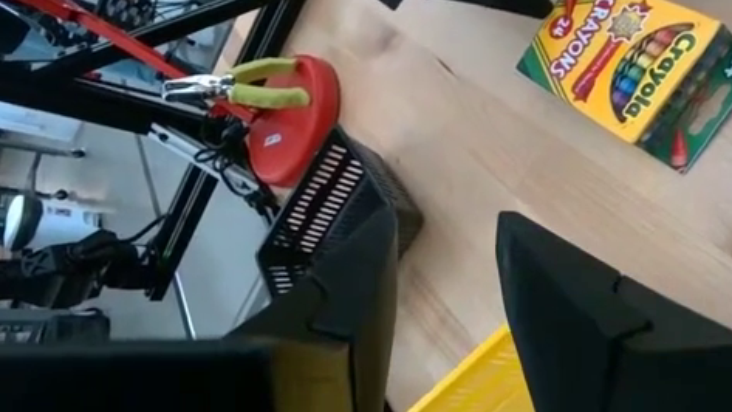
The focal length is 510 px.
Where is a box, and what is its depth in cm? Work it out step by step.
Location: (644, 64)
Edges: (554, 7), (726, 115)
Apparent span = sqrt((726 - 554)^2 + (115 - 7)^2) = 203 px
True span ≈ 11.4 cm
Distance = focal length * true span / apparent span = 510 * 11.4 / 203 = 28.6 cm
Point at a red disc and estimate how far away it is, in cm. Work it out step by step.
Location: (290, 130)
Edges: (271, 184), (317, 60)
Apparent span = sqrt((317 - 271)^2 + (184 - 60)^2) = 132 px
True span ≈ 14.1 cm
Distance = focal length * true span / apparent span = 510 * 14.1 / 132 = 54.5 cm
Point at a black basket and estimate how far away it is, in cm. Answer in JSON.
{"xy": [352, 185], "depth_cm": 44.6}
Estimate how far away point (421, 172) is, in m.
0.405
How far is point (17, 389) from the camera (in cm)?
3.4
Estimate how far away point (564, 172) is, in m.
0.313
